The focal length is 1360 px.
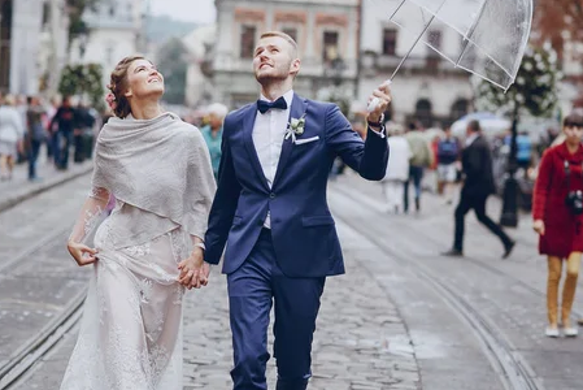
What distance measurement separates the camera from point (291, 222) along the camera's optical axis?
221 inches

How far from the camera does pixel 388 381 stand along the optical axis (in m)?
8.29

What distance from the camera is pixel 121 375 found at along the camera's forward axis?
5.54 meters

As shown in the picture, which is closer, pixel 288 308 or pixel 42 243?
pixel 288 308

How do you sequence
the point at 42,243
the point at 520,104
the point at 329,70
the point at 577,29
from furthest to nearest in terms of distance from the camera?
the point at 329,70 → the point at 577,29 → the point at 520,104 → the point at 42,243

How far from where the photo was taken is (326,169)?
574cm

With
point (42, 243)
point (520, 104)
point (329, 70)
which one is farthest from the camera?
point (329, 70)

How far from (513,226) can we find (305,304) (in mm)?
17470

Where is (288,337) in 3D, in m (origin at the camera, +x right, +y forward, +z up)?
(-0.01, 5.65, -0.59)

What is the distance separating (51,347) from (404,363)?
92.8 inches

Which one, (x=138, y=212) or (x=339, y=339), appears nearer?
(x=138, y=212)

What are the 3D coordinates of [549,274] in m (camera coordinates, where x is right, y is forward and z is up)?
(1.99, 10.54, -0.62)

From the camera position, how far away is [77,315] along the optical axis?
1053 cm

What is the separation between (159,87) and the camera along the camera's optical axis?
19.0 feet

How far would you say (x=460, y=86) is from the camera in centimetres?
7978

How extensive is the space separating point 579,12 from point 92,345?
120 ft

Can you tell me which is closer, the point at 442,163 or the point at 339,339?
the point at 339,339

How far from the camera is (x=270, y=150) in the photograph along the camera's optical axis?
5695 mm

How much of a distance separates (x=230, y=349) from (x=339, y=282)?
4.38 meters

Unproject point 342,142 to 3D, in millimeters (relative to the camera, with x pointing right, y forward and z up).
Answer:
(213, 5726, 222)

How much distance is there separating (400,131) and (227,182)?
22096 mm

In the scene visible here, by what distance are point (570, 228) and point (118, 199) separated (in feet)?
17.6

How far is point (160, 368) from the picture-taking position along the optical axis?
228 inches
